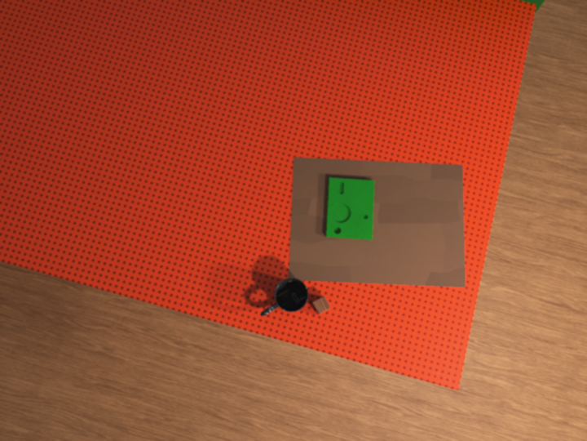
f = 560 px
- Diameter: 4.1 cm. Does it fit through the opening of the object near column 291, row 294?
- Yep.
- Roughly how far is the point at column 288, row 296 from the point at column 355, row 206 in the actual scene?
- 24.9 cm.
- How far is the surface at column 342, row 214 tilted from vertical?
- 90 degrees.
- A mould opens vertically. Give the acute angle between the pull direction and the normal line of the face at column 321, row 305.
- 0 degrees.
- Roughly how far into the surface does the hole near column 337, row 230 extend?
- 0.8 cm.
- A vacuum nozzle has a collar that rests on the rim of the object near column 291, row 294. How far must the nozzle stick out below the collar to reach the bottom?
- 4.9 cm.
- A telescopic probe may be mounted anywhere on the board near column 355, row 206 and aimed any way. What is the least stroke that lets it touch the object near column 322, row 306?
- 13.1 cm.
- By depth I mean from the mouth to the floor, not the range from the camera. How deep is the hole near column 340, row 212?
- 0.4 cm.
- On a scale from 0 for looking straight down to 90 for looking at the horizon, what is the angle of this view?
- 12 degrees.
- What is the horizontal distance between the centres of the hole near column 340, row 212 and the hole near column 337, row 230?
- 4.1 cm.
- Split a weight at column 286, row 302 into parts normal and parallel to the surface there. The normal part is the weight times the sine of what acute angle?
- 90 degrees.
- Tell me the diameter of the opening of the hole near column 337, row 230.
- 1.6 cm.
